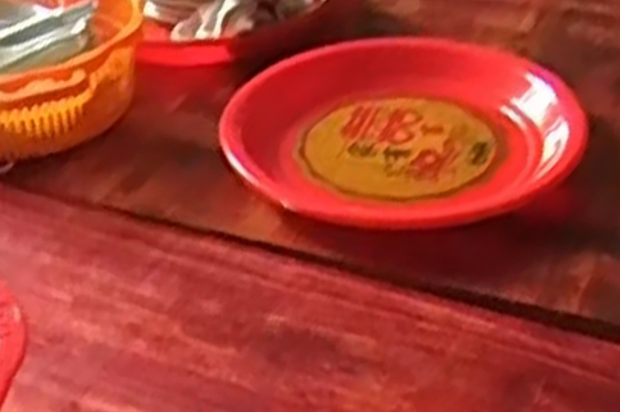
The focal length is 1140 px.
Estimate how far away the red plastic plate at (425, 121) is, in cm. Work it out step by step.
Opposite edges: (218, 133), (589, 133)
Actual size ~ 27.0 cm
Size in the image = 589 - 218 = 371 px
Depth = focal length * actual size / size in the image = 1140 * 27.0 / 371 = 83.0 cm
